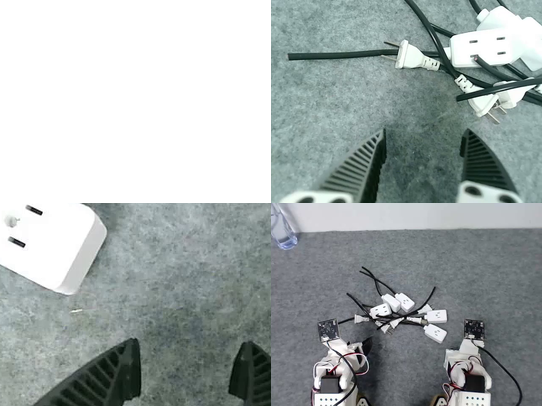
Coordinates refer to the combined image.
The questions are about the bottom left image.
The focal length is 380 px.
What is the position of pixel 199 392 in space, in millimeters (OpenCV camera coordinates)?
(23, 32, 136)

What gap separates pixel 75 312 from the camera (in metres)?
0.15

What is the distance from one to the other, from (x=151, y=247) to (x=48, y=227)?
3.8cm

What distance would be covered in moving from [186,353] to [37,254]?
63 millimetres

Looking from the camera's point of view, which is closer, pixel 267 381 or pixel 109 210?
pixel 267 381

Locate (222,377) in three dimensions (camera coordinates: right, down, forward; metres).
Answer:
(0.032, 0.027, 0.136)

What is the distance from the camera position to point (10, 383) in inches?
5.80

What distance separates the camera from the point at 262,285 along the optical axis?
137 mm

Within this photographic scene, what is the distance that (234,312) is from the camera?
138 mm

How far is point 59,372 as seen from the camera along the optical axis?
145 mm

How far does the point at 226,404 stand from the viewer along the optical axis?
5.29 inches

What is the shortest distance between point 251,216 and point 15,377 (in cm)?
10.7

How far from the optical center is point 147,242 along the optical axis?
0.14 meters

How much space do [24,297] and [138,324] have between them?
0.150 feet

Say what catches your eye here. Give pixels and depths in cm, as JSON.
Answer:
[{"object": "outlet socket", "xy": [19, 231], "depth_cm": 13.4}]

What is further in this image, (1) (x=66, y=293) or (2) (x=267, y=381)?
(1) (x=66, y=293)

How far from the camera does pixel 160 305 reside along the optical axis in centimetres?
14.2
